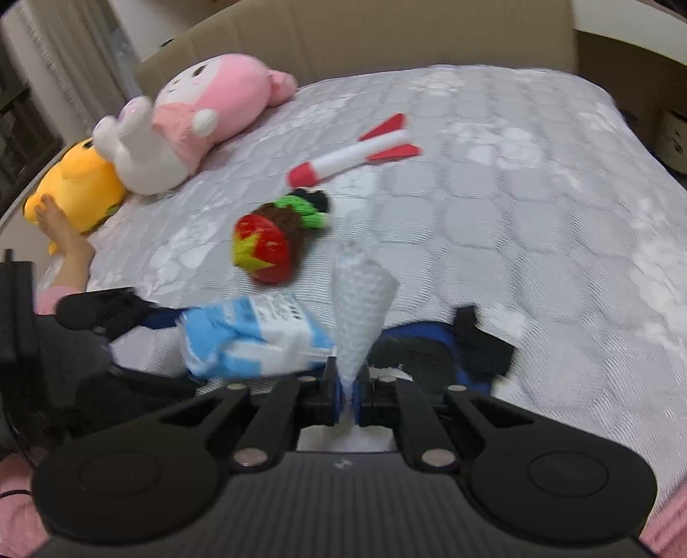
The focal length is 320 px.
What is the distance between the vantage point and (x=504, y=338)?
0.716 ft

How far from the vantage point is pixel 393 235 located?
0.32 metres

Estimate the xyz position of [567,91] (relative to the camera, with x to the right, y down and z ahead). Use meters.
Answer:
(0.449, -0.395, 0.429)

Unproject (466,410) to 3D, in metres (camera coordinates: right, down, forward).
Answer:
(0.031, 0.031, 0.072)

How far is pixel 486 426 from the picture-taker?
0.06 m

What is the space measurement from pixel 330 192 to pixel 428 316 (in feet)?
0.70

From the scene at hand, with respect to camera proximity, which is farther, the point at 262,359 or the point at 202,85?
the point at 202,85

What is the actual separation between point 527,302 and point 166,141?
609 millimetres

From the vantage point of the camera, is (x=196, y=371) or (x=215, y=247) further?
(x=215, y=247)

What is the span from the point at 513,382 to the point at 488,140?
332mm

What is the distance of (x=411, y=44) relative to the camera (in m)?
0.61

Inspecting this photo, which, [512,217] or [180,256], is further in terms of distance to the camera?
[180,256]

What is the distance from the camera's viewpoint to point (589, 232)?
0.24 meters

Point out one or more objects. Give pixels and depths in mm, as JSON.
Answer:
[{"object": "white tissue", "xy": [361, 318], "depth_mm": 106}]

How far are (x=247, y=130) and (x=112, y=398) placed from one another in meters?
0.65

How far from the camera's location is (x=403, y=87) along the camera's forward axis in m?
0.56

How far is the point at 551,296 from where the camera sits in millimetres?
223

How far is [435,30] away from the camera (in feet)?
1.85
